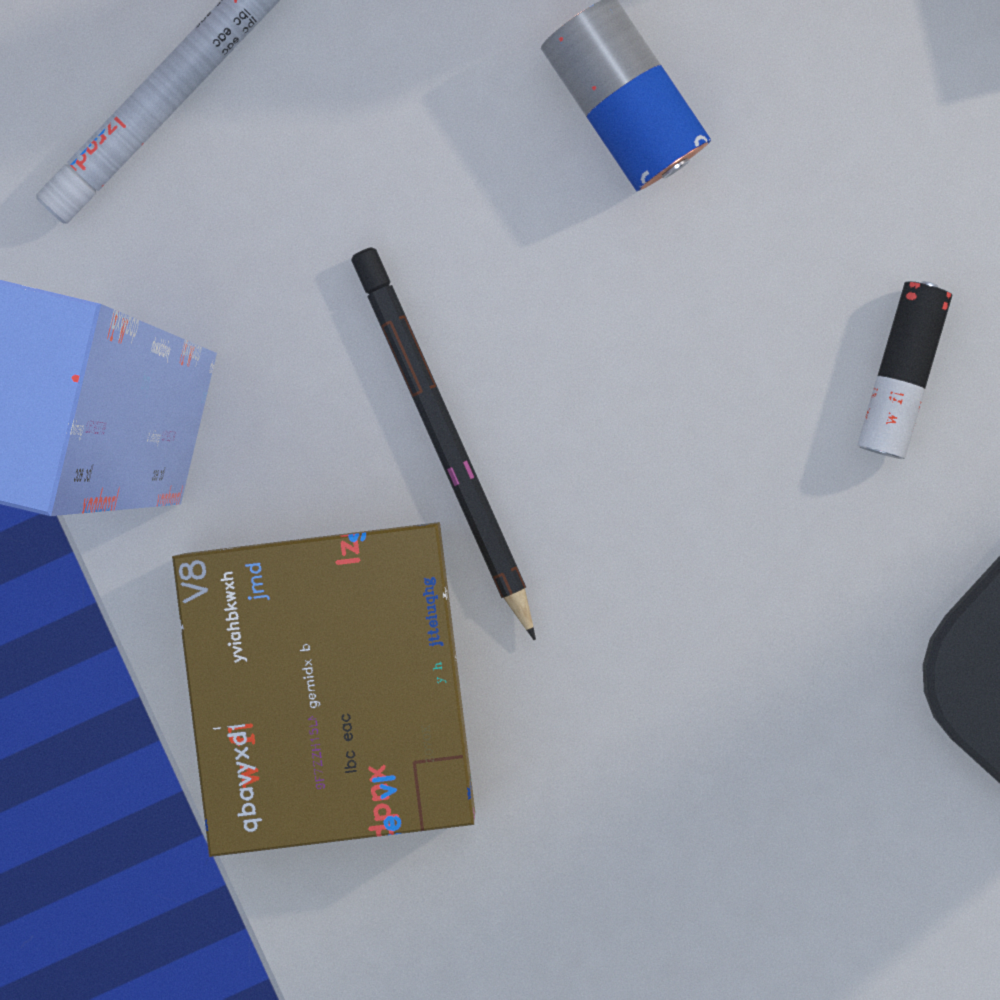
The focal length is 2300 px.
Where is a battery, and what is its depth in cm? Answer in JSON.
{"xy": [905, 369], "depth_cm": 66.0}
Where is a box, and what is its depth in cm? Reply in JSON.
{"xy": [324, 689], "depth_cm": 64.9}
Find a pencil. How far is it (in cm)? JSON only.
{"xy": [443, 433], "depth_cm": 66.7}
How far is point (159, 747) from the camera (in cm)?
131.5
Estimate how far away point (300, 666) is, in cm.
64.9
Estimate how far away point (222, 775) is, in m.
0.649
